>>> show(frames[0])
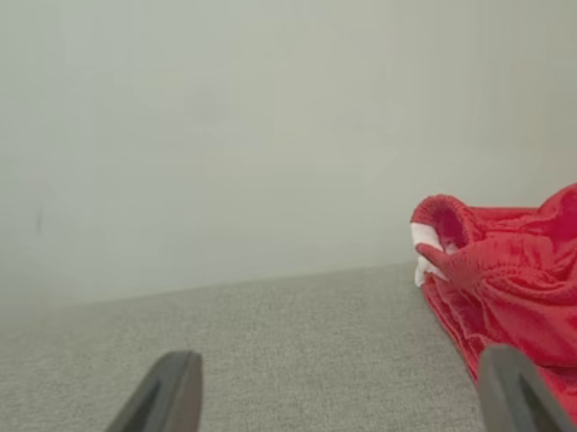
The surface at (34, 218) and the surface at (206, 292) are 21.1 cm apart.
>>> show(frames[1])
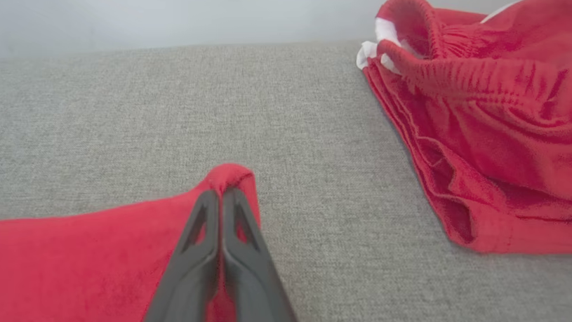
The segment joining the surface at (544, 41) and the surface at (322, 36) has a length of 26.1 cm.
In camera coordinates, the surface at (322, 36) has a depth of 43.0 cm.
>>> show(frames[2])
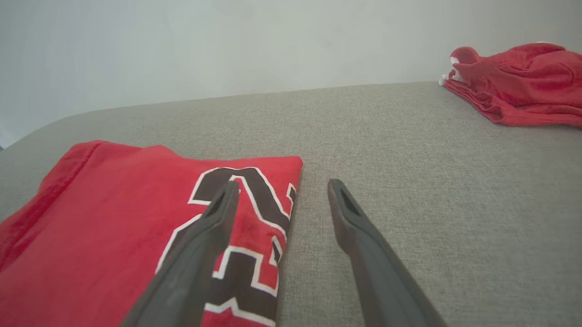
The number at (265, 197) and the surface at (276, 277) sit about 4.8 cm from each other.
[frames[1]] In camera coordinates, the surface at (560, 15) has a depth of 21.1 cm.
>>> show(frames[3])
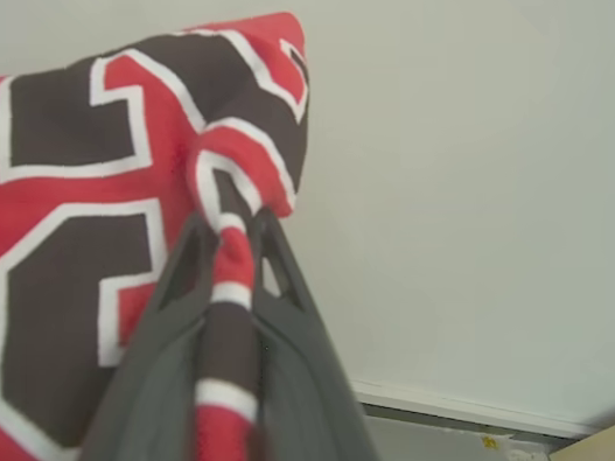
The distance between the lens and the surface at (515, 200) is 52.4 cm.
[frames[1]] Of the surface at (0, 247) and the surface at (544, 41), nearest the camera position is the surface at (0, 247).
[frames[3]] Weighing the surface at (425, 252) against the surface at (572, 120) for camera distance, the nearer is the surface at (572, 120).
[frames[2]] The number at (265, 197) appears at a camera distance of 14.6 cm.
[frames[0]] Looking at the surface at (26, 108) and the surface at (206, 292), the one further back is the surface at (26, 108).
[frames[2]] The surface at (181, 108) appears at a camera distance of 38.1 cm.
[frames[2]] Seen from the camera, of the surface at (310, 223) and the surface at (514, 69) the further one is the surface at (514, 69).
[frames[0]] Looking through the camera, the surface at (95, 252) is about 55.6 cm away.
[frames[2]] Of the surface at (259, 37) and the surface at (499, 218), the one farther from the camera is the surface at (259, 37).
